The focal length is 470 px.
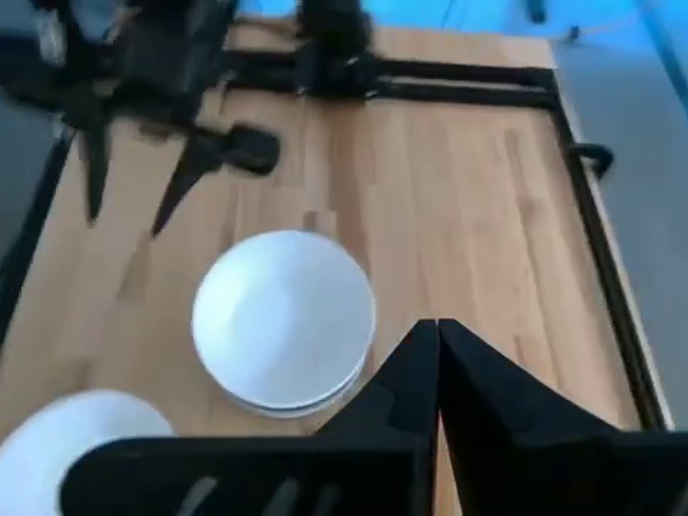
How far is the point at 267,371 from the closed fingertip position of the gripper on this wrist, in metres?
0.324

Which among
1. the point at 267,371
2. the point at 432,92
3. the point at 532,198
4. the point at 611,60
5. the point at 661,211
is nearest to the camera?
the point at 267,371

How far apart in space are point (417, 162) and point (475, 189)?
9.7 centimetres

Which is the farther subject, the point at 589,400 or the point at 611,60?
the point at 611,60

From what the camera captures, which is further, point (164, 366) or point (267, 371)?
point (164, 366)

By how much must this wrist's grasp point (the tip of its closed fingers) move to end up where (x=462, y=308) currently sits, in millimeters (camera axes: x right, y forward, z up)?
(132, 487, -47)

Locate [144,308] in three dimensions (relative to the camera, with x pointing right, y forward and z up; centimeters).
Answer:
(-23.3, 57.7, -6.0)

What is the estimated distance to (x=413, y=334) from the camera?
9.4cm

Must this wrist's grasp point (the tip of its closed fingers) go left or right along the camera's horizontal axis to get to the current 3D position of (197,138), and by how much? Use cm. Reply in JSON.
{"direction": "left", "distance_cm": 13.2}

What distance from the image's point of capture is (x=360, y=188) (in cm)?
67.9

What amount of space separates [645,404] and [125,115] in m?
0.622

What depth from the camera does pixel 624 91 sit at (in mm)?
2180

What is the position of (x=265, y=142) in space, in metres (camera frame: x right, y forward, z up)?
(-0.062, 0.390, 0.094)

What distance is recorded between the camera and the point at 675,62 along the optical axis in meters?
2.332

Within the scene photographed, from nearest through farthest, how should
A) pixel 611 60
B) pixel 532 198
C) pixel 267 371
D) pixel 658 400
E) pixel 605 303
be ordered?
pixel 267 371
pixel 658 400
pixel 605 303
pixel 532 198
pixel 611 60

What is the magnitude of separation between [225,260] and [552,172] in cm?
54.0

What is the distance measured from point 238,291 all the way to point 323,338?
0.094 m

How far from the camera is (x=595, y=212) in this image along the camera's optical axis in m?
0.663

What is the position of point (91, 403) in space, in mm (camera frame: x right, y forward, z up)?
(-239, 471, -139)

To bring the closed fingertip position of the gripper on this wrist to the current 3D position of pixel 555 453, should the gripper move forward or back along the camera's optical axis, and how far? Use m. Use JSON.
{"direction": "back", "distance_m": 0.063}

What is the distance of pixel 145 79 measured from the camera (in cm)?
33.8

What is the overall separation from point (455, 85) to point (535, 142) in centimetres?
17.1

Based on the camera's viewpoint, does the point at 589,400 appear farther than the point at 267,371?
Yes

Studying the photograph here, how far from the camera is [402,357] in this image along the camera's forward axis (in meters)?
0.082

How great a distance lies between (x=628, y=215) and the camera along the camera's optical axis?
1783mm

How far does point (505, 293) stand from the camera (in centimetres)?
60.7

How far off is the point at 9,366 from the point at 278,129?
446mm
